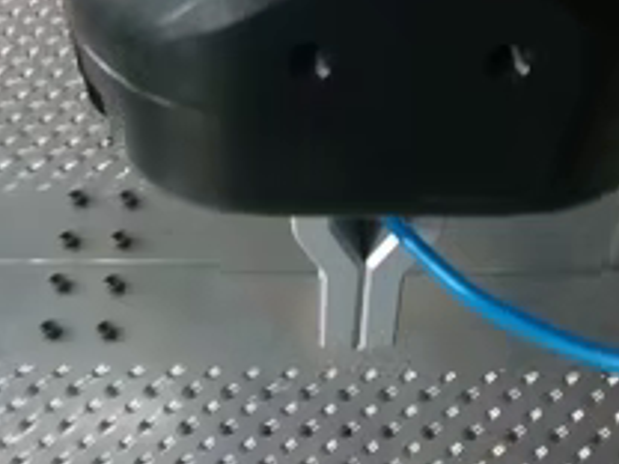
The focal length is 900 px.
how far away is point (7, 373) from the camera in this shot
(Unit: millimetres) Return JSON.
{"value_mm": 464}
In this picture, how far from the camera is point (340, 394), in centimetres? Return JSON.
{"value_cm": 45.3}
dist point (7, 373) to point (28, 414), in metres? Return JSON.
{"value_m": 0.029}
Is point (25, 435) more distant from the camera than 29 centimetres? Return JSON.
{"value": true}
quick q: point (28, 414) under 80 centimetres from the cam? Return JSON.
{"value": true}
